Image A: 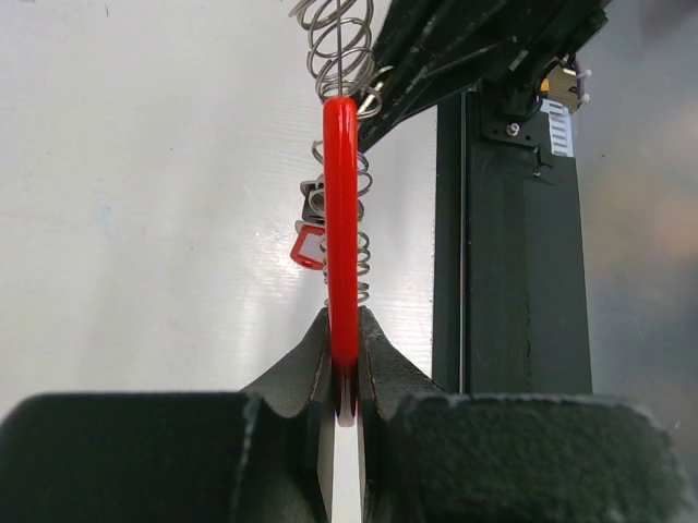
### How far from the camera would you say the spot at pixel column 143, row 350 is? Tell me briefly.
That's 34.1 cm.

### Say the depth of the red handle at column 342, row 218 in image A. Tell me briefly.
Around 8.6 cm.

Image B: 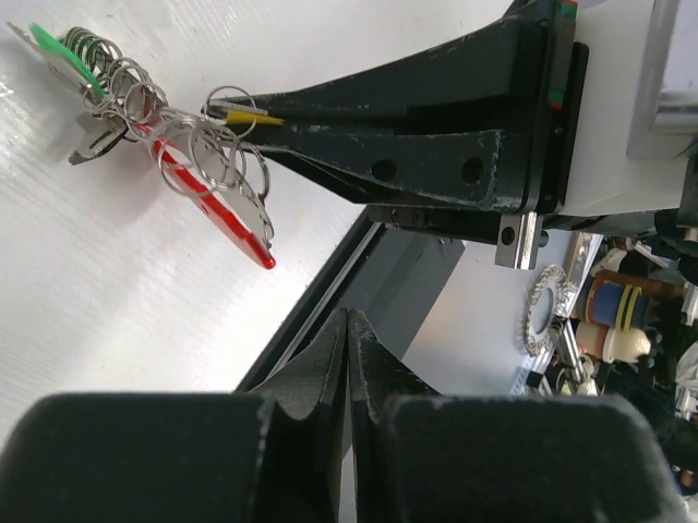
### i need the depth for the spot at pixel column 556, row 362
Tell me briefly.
Approximately 88.0 cm.

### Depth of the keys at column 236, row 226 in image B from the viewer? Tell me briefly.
Estimated at 16.9 cm.

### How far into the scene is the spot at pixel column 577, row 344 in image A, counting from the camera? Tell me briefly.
42.2 cm from the camera.

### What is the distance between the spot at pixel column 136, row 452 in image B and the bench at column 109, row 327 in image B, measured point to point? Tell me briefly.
The distance is about 26.0 cm.

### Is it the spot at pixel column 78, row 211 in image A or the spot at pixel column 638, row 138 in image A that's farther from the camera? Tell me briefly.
The farther one is the spot at pixel column 638, row 138 in image A.

